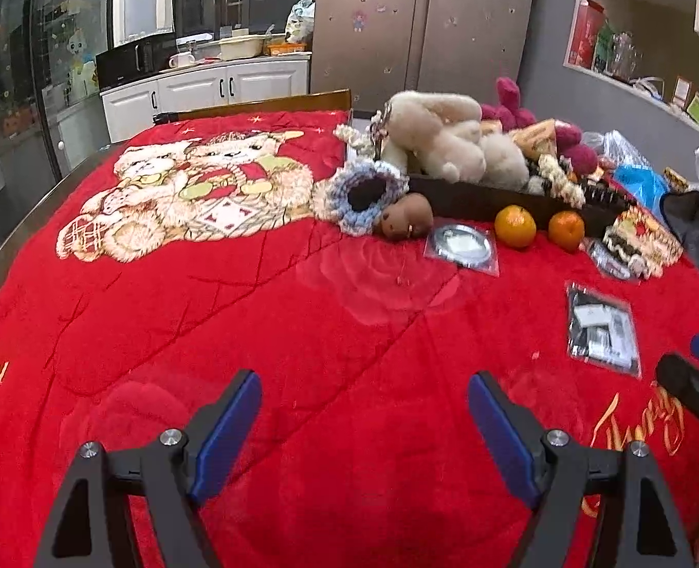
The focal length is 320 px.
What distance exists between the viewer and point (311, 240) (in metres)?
0.240

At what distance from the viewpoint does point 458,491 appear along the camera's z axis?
116mm

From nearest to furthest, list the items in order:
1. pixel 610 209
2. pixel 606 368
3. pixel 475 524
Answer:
1. pixel 475 524
2. pixel 606 368
3. pixel 610 209

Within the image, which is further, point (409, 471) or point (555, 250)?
point (555, 250)

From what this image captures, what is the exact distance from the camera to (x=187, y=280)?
20.3 cm

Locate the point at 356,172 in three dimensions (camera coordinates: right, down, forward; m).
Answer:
(0.005, -0.087, 0.236)

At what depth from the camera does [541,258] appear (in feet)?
0.796

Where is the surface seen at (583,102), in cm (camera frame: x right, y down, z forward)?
(83.2, -66.0, 75.5)

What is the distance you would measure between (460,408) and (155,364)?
0.172 m

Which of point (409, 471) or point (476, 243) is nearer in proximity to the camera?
point (409, 471)

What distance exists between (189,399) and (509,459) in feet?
0.487

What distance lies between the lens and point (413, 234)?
0.805 feet

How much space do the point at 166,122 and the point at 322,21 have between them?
80.4 centimetres

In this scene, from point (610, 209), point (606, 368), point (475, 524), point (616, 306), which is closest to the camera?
point (475, 524)

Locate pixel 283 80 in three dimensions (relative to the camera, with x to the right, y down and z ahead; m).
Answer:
(-0.361, -1.075, 1.395)

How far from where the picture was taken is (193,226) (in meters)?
0.248

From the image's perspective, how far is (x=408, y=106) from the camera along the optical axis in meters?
0.228

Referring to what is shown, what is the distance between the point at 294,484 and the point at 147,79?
2.027m

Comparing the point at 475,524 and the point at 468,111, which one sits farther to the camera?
the point at 468,111

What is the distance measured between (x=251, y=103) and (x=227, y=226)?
52.3 cm

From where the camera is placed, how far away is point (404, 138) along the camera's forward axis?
245 mm

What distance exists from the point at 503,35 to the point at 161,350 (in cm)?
151.0

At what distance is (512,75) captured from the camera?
1.030 meters
